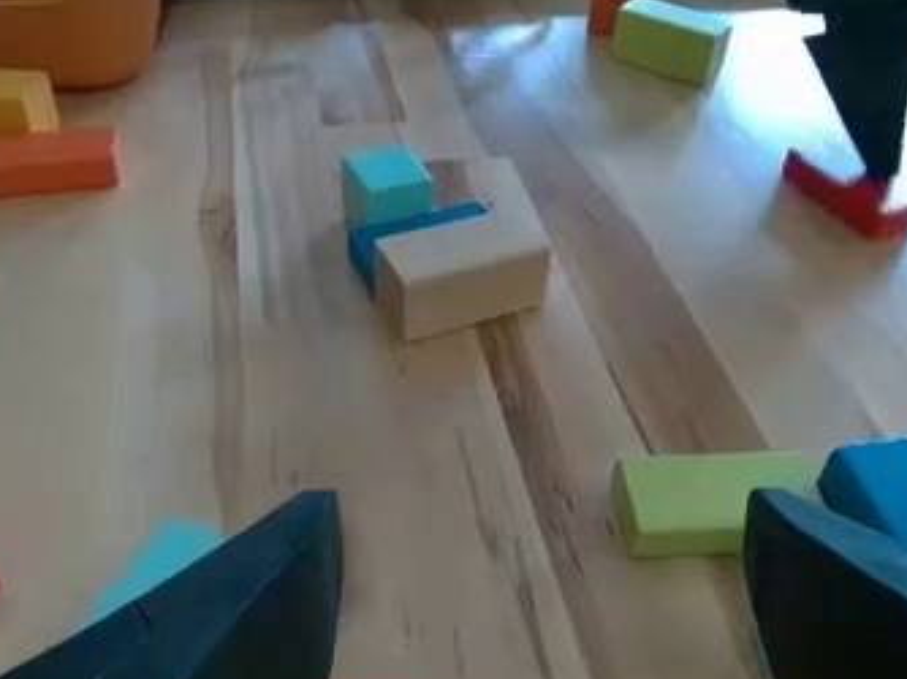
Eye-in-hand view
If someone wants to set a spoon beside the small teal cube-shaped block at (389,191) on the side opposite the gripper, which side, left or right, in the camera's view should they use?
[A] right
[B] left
B
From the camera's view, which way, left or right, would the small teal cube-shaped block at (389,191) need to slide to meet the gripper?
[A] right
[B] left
A
